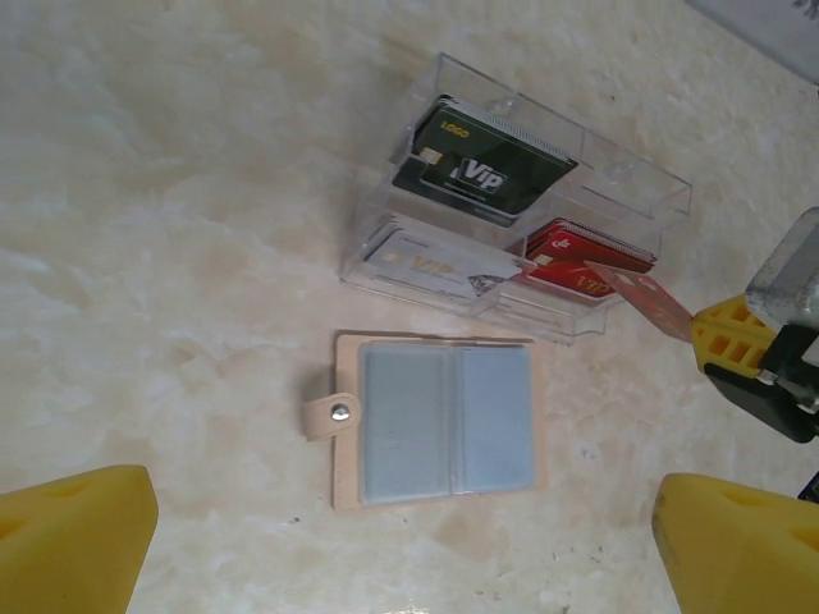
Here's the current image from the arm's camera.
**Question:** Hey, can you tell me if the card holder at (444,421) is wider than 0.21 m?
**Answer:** no

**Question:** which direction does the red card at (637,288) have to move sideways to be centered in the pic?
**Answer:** left

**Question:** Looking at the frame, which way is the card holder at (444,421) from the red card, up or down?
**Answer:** down

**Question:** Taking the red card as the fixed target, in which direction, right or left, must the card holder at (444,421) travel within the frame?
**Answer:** right

